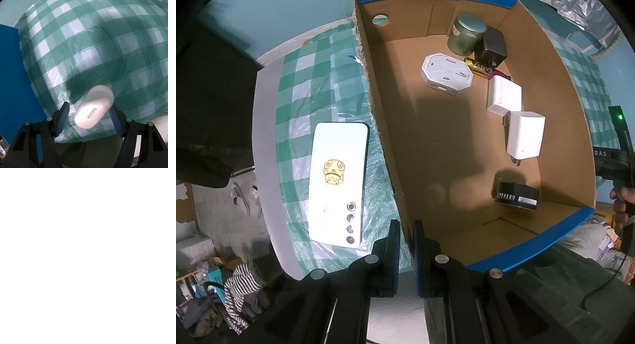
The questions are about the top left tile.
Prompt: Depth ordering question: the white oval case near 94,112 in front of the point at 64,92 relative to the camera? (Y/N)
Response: Y.

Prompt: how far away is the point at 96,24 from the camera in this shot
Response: 10 centimetres.

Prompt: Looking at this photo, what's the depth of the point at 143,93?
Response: 11 centimetres.

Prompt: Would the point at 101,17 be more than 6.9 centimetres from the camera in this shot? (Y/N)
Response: Y.

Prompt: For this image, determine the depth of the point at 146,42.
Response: 9 centimetres.

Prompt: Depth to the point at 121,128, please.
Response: 6 centimetres.

